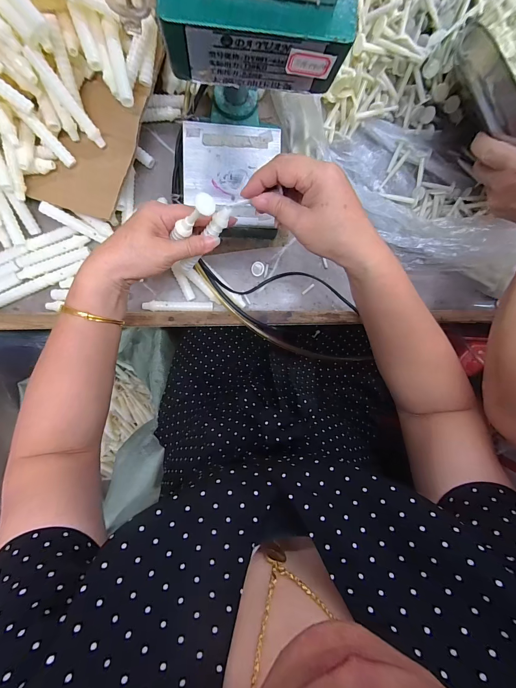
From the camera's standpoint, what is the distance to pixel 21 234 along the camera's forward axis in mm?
360

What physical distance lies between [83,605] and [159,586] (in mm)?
42

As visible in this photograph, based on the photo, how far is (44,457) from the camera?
0.28 meters

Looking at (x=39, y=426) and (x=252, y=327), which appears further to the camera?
(x=252, y=327)

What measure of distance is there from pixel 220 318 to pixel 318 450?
0.21 m

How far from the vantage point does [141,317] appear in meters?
0.38

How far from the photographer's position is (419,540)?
0.19 metres

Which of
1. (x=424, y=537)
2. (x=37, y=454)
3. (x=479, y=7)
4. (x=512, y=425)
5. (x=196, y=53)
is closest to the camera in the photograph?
(x=196, y=53)

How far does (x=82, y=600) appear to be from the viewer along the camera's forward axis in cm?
16.0

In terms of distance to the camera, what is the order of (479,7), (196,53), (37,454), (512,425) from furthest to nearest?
(479,7), (37,454), (512,425), (196,53)

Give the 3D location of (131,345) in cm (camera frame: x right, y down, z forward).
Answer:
(-36.4, 0.4, 82.7)

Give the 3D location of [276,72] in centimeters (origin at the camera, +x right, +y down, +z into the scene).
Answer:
(1.0, -14.8, 15.7)

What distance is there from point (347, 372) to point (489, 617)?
364 millimetres

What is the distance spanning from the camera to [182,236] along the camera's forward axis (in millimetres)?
283

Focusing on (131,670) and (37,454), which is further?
(37,454)

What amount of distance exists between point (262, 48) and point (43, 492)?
0.36m

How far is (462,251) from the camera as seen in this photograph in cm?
37.4

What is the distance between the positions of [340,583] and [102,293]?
0.985 feet

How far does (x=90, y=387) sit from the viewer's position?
0.964ft

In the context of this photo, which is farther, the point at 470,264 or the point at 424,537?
the point at 470,264

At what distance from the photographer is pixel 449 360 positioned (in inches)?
11.43

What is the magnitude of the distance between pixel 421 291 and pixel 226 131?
357mm

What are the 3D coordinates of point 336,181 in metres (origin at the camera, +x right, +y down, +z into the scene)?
(0.062, -0.128, 0.227)
